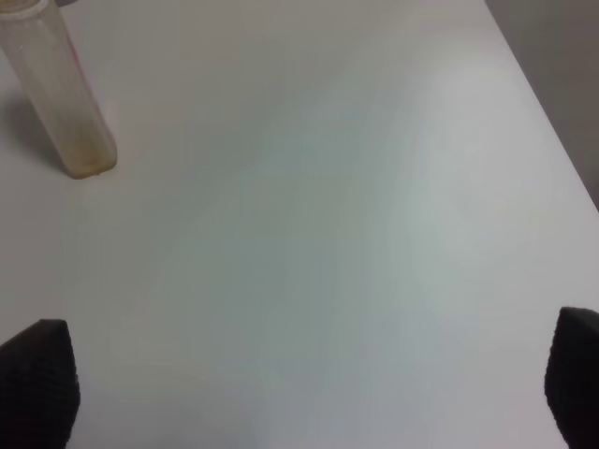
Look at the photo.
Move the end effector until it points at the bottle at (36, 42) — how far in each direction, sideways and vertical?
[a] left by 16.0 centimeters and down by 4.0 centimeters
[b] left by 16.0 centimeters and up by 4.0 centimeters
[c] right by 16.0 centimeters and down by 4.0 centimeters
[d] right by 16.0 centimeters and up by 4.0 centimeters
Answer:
b
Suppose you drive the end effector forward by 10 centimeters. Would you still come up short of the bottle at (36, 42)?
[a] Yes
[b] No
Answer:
a
